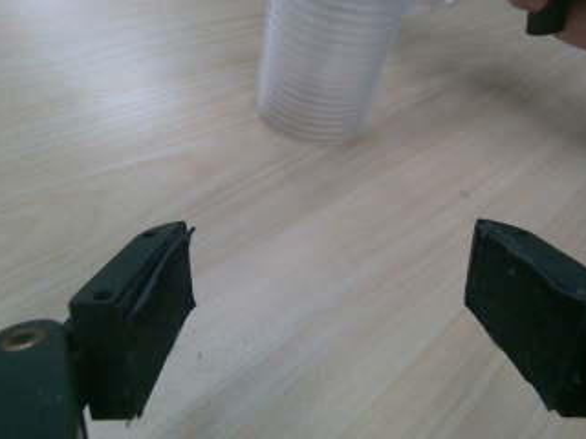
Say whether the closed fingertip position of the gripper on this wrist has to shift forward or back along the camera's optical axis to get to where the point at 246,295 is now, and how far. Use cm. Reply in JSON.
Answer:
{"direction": "forward", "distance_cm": 5.5}

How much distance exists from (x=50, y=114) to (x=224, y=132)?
92 mm

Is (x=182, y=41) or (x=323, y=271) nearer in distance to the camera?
(x=323, y=271)

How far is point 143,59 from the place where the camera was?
25.6cm

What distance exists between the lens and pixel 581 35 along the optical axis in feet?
0.867

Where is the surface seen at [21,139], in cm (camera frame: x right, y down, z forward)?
(-13.5, -4.0, 19.5)

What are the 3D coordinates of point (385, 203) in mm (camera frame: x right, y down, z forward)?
(50, -8, 217)

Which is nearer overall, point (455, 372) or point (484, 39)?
point (455, 372)

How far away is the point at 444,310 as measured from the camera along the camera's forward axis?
182 millimetres

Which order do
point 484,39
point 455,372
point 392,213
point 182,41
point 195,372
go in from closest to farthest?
point 195,372, point 455,372, point 392,213, point 182,41, point 484,39

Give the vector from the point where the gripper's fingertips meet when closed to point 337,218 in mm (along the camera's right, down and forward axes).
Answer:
(13, -7, 91)

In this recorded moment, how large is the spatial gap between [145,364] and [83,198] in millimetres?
133

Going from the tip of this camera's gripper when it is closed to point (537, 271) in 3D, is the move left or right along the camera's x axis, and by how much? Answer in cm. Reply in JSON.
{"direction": "right", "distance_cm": 3.7}

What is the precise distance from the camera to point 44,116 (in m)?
0.208

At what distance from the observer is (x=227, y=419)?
5.38 inches

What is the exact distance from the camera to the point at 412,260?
0.196 meters

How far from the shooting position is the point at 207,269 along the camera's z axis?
17.1 centimetres

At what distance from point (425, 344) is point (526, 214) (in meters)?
0.119

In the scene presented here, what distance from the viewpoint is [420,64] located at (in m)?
0.325

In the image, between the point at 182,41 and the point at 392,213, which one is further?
the point at 182,41

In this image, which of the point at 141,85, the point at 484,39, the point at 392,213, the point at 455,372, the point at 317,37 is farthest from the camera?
the point at 484,39

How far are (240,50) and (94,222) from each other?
17.4 centimetres

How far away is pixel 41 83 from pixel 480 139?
27.9cm

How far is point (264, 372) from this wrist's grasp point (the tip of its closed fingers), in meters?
0.066

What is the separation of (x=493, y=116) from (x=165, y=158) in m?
0.240

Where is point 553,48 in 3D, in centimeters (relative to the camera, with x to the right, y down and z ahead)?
(26.8, -17.6, 40.6)

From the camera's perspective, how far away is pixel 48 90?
0.221m
